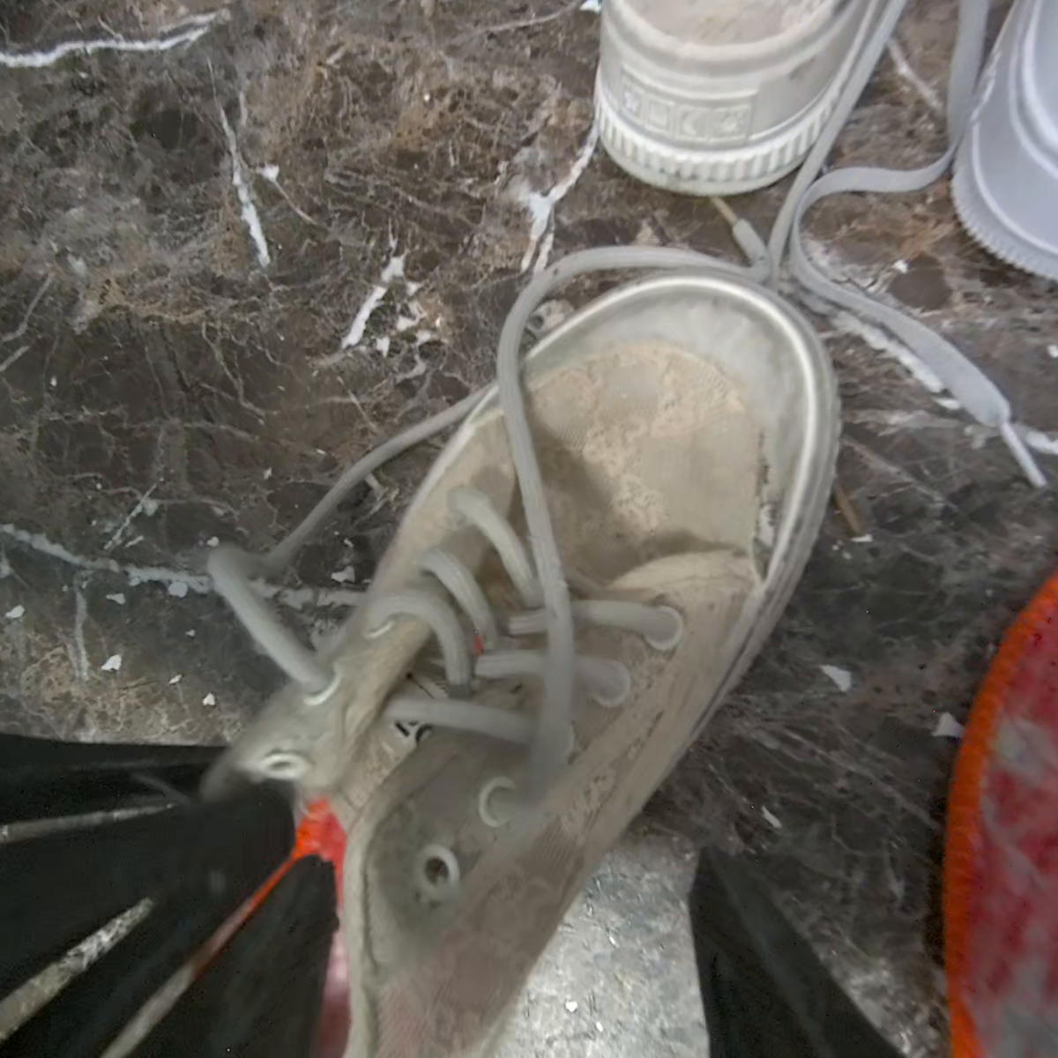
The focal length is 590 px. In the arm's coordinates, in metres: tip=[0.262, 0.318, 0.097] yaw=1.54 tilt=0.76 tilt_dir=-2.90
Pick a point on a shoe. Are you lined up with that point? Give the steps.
Shoe: at (652, 446)
Spot straight below the gripper: (533, 858)
Offset right in the image ≈ 0.025 m
Offset up in the image ≈ 0.083 m
Image right, in the arm's axes = (cos(yaw), sin(yaw)) = (cos(1.54), sin(1.54)) = (0.031, 1.000)
Image up, in the arm's axes = (-sin(yaw), cos(yaw)) = (-1.000, 0.031)
Move = offset right × image right + offset up × image up = 0.025 × (0.031, 1.000) + 0.083 × (-1.000, 0.031) = (-0.082, 0.028) m
Target = tip + move = (0.262, 0.318) + (-0.082, 0.028) = (0.180, 0.346) m
Length of the move = √((-0.082)² + 0.028²) = 0.087 m
Lined up (within 0.02 m)? 0.087 ≥ 0.02, so no
